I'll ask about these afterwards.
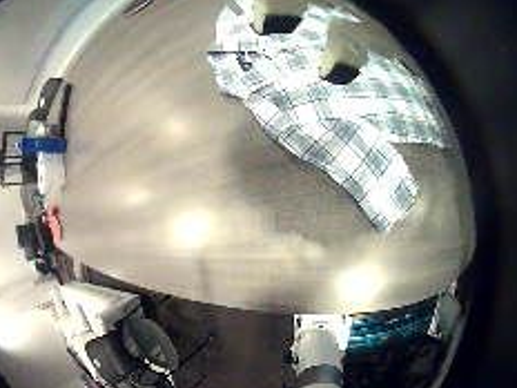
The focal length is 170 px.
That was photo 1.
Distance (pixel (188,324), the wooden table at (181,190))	147.7 centimetres
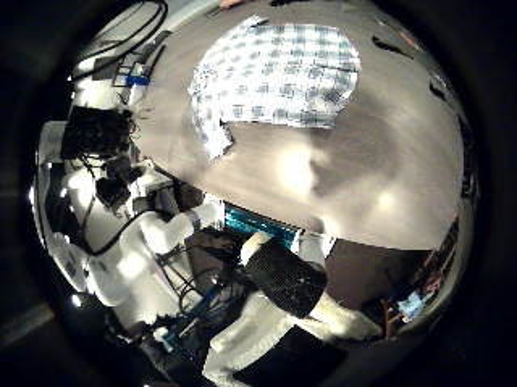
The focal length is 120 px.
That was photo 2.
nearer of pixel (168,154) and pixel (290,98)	pixel (290,98)
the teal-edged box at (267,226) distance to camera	47.1 centimetres
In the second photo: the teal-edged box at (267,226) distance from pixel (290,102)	41.9 centimetres
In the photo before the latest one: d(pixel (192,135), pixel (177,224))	17.7 centimetres
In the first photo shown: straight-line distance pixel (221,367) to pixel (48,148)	209.2 centimetres
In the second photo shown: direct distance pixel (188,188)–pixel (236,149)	167.9 centimetres
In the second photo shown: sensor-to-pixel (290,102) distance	23.3 centimetres
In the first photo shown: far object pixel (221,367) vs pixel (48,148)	pixel (221,367)
